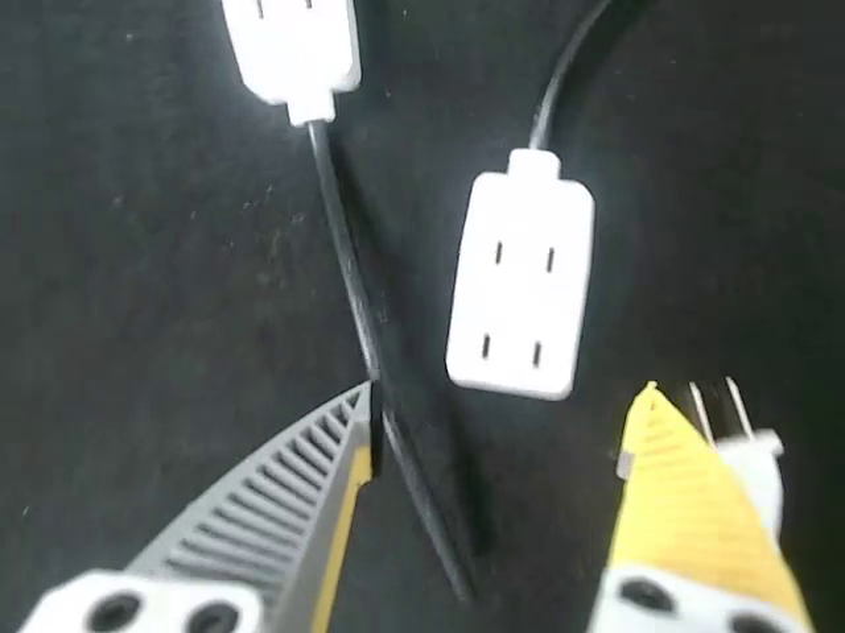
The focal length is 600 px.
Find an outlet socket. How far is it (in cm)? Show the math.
Pixel: (518, 292)
Edge pixels: (505, 392), (541, 150)
Size in the image = sqrt((541 - 505)**2 + (392 - 150)**2) = 245 px
Physical size ~ 5.5 cm
Depth = focal length * physical size / size in the image = 600 * 5.5 / 245 = 13.5 cm
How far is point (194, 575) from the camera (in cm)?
7.8
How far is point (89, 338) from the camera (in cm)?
15.7
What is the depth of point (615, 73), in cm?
14.5
